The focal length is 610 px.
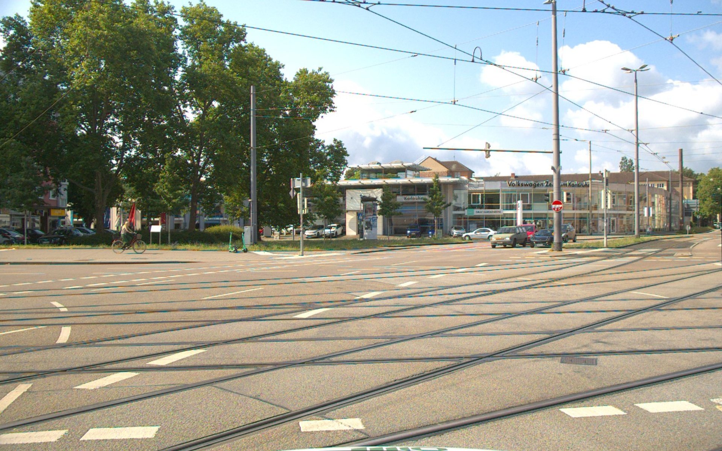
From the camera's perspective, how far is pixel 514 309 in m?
11.1

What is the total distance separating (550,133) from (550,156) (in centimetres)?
122

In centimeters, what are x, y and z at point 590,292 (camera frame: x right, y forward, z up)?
(503, 1365, -152)

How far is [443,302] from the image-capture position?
1214cm

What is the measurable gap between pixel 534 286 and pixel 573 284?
3.60 ft

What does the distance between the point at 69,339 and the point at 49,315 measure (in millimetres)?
2978

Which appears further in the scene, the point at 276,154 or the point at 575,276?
the point at 276,154

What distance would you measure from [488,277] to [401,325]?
29.8ft

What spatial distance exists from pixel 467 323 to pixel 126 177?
46027 millimetres

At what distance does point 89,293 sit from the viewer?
15177mm

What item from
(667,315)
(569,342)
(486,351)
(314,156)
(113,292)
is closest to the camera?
(486,351)

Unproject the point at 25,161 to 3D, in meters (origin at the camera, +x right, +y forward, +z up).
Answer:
(-24.09, 42.76, 4.06)

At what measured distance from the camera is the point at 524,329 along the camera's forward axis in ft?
29.5

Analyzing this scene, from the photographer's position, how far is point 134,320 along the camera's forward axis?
1056 centimetres

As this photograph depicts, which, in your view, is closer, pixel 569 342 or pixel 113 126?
pixel 569 342

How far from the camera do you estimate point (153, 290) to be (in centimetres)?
1569

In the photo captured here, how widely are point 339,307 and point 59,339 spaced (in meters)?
4.91

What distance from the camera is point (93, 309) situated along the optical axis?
12.0 meters

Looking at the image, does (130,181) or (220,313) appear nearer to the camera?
(220,313)

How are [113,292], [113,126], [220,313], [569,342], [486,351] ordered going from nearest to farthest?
[486,351] → [569,342] → [220,313] → [113,292] → [113,126]

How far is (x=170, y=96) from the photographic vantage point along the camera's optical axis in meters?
46.6

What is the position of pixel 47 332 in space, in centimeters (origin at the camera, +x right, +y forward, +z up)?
(-495, 941, -163)

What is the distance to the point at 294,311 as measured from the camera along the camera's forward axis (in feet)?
36.9
